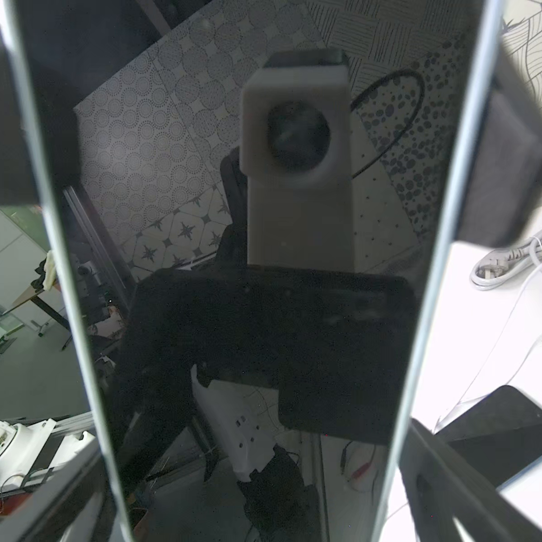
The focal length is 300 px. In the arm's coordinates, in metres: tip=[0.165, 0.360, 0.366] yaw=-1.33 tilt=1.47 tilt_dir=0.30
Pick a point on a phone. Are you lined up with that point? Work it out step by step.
Phone: pixel (503, 435)
Spot straight below the gripper: (262, 438)
Offset right in the image ≈ 0.119 m
Offset up in the image ≈ 0.136 m
Image right, in the arm's axes = (cos(yaw), sin(yaw)) = (cos(-1.33), sin(-1.33)) = (0.238, -0.971)
Image up, in the arm's axes = (-sin(yaw), cos(yaw)) = (0.971, 0.238)
Move = offset right · image right + offset up · image up = 0.119 · (0.238, -0.971) + 0.136 · (0.971, 0.238) = (0.160, -0.083) m
Goal = tip + move = (0.165, 0.360) + (0.160, -0.083) = (0.325, 0.277) m
Length of the move = √(0.160² + (-0.083)²) = 0.180 m
Lined up (within 0.02 m)? 0.180 ≥ 0.02, so no
